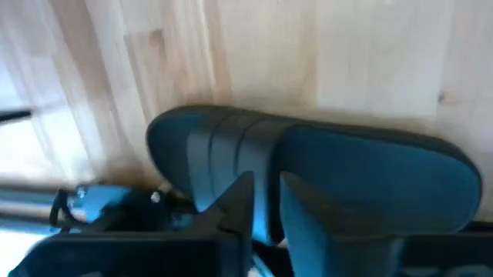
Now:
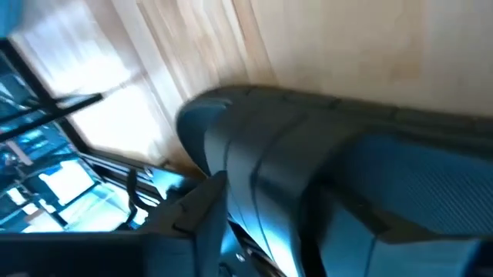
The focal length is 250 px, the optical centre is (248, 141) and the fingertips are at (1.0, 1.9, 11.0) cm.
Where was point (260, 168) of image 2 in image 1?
[240, 149]
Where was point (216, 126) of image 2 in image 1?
[199, 128]
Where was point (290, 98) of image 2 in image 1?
[246, 113]
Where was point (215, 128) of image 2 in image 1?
[198, 129]
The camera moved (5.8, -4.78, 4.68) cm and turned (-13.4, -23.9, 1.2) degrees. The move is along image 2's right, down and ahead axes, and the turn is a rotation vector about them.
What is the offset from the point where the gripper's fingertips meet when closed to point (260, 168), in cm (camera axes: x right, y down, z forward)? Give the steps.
Same point in image 1: (240, 149)
Lens distortion: small
Corrected for the turn = (240, 149) rotated by (13.4, 23.9, -1.2) degrees = (350, 86)
Shift in x = 350 - 260 = 90 px
Pixels from centre = 350 - 248 = 102 px
Depth = (focal length × move right - pixels from centre × move ahead) / shift = (250 × 5.8 - 102 × 4.68) / 90 = (1450 - 477.36) / 90 = 972.64 / 90 = 10.8 cm
Right of the camera = (x - centre x) × depth / focal length = (260 - 248) × 10.8 / 250 = 0.5 cm
Down from the camera = (y - centre y) × depth / focal length = (168 - 141) × 10.8 / 250 = 1.2 cm
From the fingertips = (right, down, depth) - fingertips = (0.5, 1.2, 10.8) - (1.0, 1.9, 11.0) = (-0.5, -0.7, -0.2) cm
Would the fingertips close on that exact spot? yes
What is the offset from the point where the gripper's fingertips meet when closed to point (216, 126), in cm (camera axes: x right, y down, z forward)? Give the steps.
Same point in image 1: (199, 128)
Lens distortion: small
Corrected for the turn = (199, 128) rotated by (13.4, 23.9, -1.2) degrees = (305, 66)
Shift in x = 305 - 216 = 89 px
Pixels from centre = 305 - 248 = 57 px
Depth = (focal length × move right - pixels from centre × move ahead) / shift = (250 × 5.8 - 57 × 4.68) / 89 = (1450 - 266.76) / 89 = 1183.24 / 89 = 13.3 cm
Right of the camera = (x - centre x) × depth / focal length = (216 - 248) × 13.3 / 250 = -1.7 cm
Down from the camera = (y - centre y) × depth / focal length = (126 - 141) × 13.3 / 250 = -0.8 cm
From the fingertips = (right, down, depth) - fingertips = (-1.7, -0.8, 13.3) - (1.0, 1.9, 11.0) = (-2.7, -2.7, 2.3) cm
Would the fingertips close on that exact spot? no
